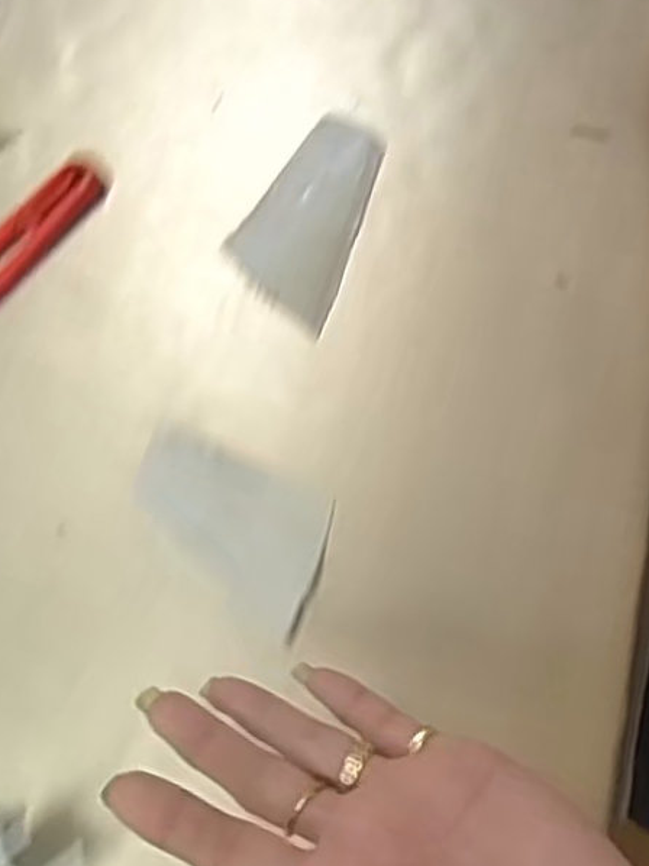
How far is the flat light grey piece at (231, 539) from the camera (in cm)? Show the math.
Edges: (134, 486), (320, 580)
Physical size ≈ 8.5 cm
Apparent size = √((320 - 134)² + (580 - 486)²) = 208 px
Focal length ≈ 930 px
Distance from the camera = focal length × physical size / apparent size = 930 × 8.5 / 208 = 38.0 cm
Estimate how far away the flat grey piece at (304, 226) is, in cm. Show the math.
Edges: (385, 143), (264, 298)
Physical size ≈ 8.5 cm
Apparent size = √((385 - 264)² + (298 - 143)²) = 197 px
Distance from the camera = focal length × physical size / apparent size = 930 × 8.5 / 197 = 40.1 cm
